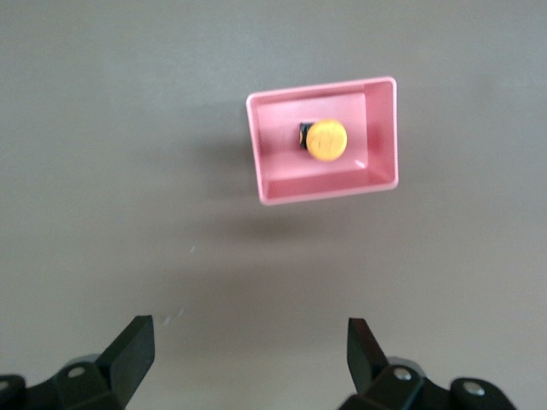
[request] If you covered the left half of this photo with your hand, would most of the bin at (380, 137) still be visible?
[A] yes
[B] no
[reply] A
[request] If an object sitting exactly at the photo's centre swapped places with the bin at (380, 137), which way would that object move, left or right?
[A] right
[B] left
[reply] A
